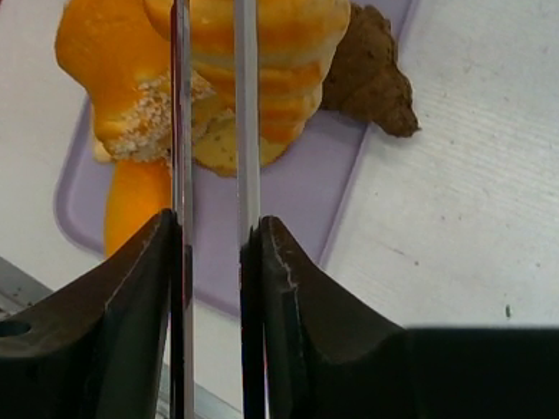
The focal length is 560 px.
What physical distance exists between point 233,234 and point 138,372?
0.322m

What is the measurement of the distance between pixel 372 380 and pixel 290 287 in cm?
5.7

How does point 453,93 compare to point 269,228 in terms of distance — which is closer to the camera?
point 269,228

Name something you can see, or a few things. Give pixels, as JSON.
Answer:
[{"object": "golden-orange croissant", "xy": [285, 12]}]

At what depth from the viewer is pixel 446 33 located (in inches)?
14.67

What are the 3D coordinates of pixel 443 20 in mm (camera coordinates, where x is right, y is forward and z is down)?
(109, 373, -126)

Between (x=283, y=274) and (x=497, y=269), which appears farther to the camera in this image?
(x=497, y=269)

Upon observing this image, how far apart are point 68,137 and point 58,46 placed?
0.498 feet

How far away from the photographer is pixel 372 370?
0.124 ft

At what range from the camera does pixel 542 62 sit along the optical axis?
1.175 ft

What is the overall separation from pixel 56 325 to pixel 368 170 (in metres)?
0.329

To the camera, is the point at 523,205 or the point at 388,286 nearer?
the point at 523,205

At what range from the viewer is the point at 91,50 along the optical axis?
0.300 meters

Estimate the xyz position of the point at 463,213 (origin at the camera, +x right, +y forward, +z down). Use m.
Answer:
(0.119, 0.374, 0.002)

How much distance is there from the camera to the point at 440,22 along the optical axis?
0.374 meters

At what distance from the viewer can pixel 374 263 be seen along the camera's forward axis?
390mm

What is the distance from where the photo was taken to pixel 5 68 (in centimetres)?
47.0

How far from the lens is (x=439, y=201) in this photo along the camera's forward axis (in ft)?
1.240
